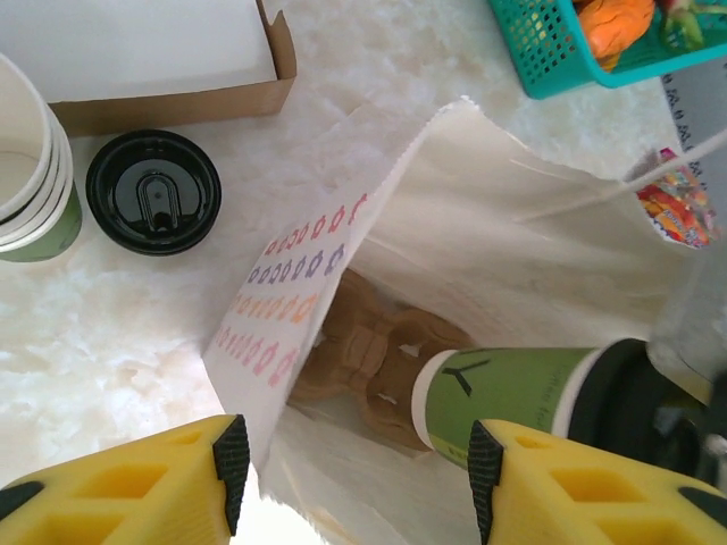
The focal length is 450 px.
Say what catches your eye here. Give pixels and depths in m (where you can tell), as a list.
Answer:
- loose black lid (153, 192): 0.334 m
- open cardboard box (170, 68): 0.346 m
- bag stand stacked lidless cups (28, 170)
- takeout coffee (521, 391): 0.187 m

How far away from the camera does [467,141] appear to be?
0.16 m

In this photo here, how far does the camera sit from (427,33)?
479mm

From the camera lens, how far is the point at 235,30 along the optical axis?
0.37 metres

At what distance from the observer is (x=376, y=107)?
0.44 metres

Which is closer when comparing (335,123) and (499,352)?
(499,352)

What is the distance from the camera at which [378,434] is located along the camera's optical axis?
1.189 feet

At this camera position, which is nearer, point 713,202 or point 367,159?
point 367,159

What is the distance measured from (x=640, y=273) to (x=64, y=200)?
0.29 metres

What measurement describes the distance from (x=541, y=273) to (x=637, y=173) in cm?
45.1

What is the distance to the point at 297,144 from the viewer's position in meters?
0.41

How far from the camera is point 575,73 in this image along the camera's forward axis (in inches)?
17.50

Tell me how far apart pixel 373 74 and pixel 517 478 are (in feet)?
1.45

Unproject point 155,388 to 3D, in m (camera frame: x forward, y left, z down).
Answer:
(0.335, 0.151, 0.085)

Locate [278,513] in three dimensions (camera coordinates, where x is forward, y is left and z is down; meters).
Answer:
(0.354, 0.062, 0.190)

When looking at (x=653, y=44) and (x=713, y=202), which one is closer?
(x=653, y=44)

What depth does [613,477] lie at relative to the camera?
6.9cm

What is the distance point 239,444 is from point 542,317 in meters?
0.24
